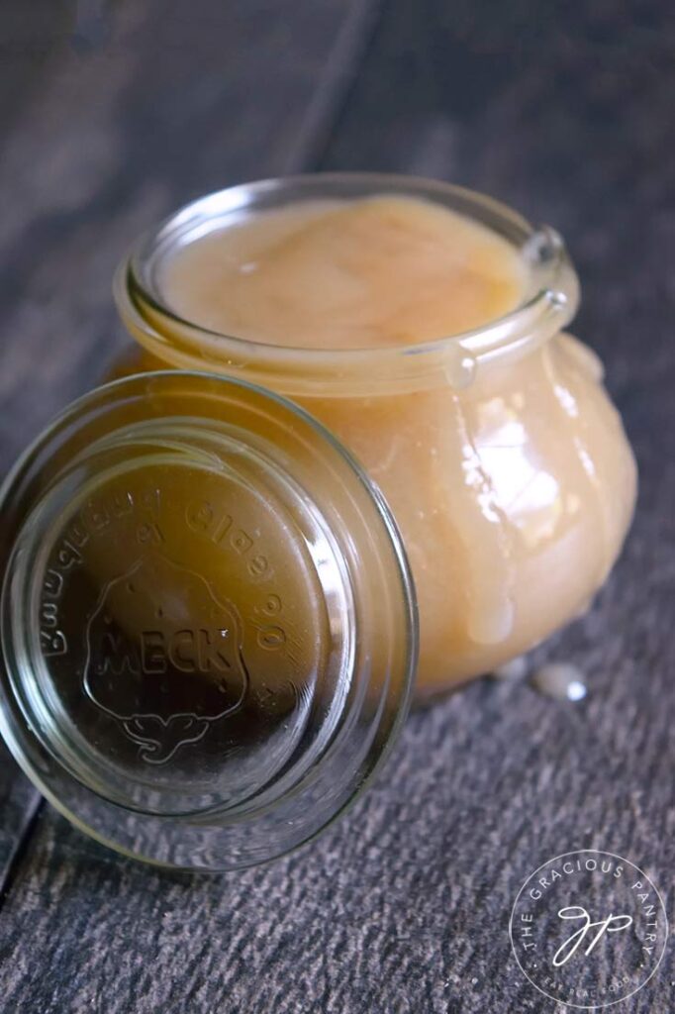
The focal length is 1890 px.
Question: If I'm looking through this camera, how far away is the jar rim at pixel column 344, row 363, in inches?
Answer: Close to 10.6 inches.

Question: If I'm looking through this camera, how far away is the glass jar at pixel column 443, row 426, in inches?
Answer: Close to 10.9 inches.

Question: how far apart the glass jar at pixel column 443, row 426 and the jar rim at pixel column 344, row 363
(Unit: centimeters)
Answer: Roughly 1.9 centimeters.

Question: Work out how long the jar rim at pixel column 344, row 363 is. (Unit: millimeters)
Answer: That's around 68 millimeters.

